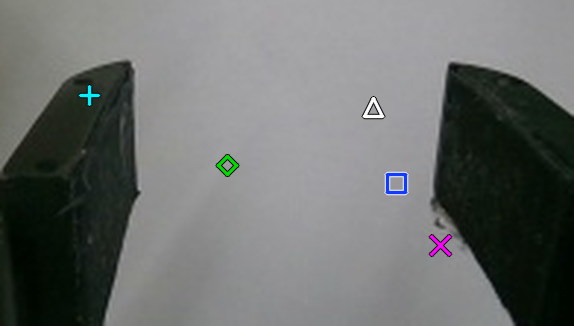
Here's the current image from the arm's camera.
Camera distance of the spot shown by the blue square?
Estimated at 19.3 cm.
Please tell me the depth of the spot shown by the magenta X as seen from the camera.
Around 19.0 cm.
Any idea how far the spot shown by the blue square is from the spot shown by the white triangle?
It comes to 2.5 cm.
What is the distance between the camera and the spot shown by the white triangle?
I'd say 20.0 cm.
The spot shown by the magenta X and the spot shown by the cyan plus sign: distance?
Close to 12.7 cm.
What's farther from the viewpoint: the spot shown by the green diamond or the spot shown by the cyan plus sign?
I think the spot shown by the green diamond.
